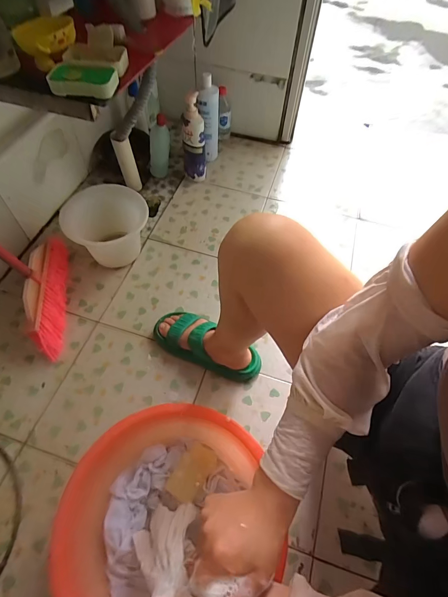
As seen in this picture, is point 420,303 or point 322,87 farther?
point 322,87

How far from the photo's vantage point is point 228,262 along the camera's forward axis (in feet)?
1.394

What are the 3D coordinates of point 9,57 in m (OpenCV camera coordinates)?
(-0.393, -0.440, 0.598)

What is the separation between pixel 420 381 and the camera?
1.320 ft

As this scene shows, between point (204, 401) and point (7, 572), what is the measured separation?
44.5cm

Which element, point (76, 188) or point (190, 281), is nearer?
point (190, 281)

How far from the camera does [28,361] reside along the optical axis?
0.763 m

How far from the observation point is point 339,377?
344 mm

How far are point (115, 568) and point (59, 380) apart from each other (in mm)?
386

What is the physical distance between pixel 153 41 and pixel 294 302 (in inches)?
35.84

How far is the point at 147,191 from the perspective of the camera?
1.088 metres

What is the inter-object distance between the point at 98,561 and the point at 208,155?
1.157 m

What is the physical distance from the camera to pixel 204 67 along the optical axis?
1.068 m

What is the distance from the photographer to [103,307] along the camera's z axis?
85.6cm

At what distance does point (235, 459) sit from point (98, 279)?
1.919ft

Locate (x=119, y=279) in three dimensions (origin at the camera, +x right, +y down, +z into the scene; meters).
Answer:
(-0.285, -0.051, 0.896)

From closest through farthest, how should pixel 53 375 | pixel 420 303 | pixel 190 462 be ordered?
pixel 420 303 → pixel 190 462 → pixel 53 375

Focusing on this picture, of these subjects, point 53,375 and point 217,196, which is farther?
point 217,196

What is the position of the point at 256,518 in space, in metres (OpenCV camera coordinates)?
(0.033, 0.219, 0.326)

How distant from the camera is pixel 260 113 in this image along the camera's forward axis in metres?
1.249

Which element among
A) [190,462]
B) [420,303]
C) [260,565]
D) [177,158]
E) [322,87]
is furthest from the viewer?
[322,87]

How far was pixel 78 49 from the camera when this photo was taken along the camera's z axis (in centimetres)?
65.6

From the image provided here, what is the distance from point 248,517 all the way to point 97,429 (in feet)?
1.586
